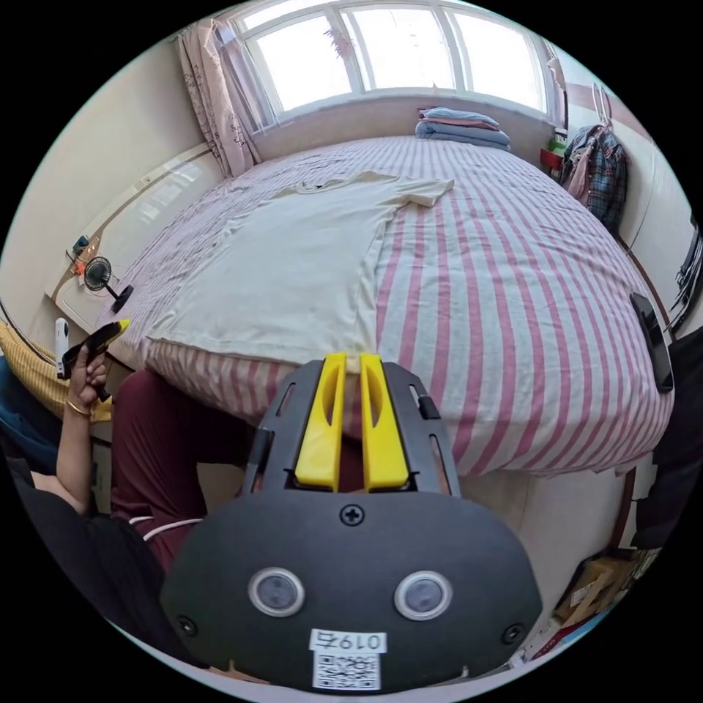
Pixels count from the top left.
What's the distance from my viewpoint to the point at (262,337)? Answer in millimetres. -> I'd say 305mm.
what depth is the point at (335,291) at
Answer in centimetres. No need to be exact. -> Somewhere near 32cm.
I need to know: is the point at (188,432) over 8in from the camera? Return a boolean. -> true
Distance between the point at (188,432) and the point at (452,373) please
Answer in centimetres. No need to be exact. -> Around 66cm, point to point.
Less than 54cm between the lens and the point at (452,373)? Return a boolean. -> true
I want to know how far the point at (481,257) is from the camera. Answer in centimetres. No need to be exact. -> Looks like 30cm.
